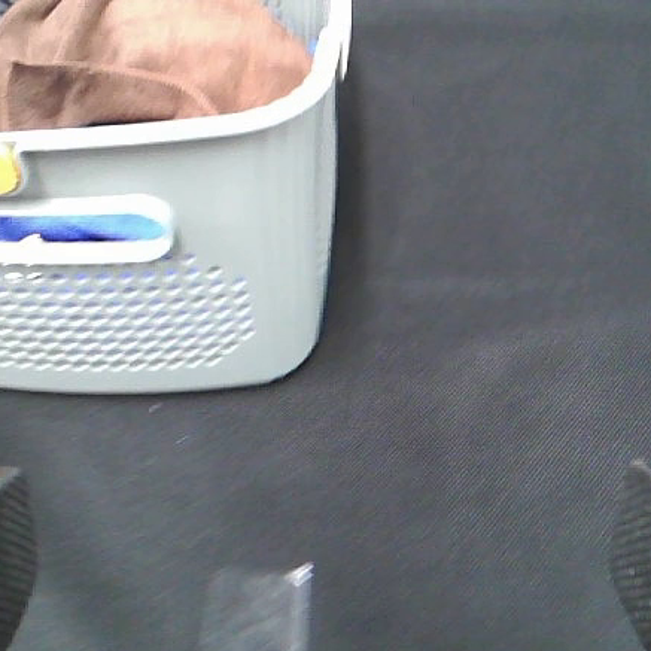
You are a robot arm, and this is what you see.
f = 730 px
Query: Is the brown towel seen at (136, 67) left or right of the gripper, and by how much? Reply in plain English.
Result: For the brown towel seen at (136, 67): 4.4 inches to the left.
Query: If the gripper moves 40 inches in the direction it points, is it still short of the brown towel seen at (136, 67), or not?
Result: nope
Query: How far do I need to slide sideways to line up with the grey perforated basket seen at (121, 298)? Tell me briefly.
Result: Roughly 3.6 inches to the left.
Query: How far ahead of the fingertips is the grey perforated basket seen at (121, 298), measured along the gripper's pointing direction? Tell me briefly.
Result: Roughly 8.9 inches ahead of the tips.
